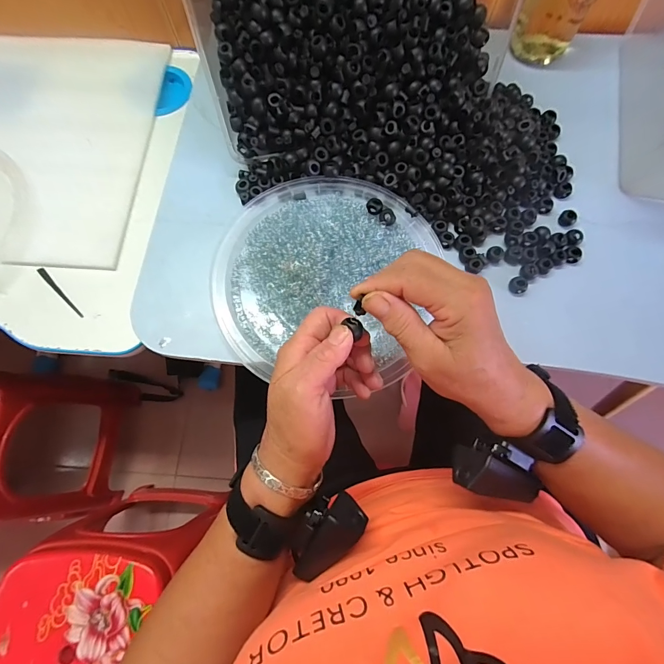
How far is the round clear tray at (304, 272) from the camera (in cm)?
37.2
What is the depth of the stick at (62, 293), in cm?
44.8
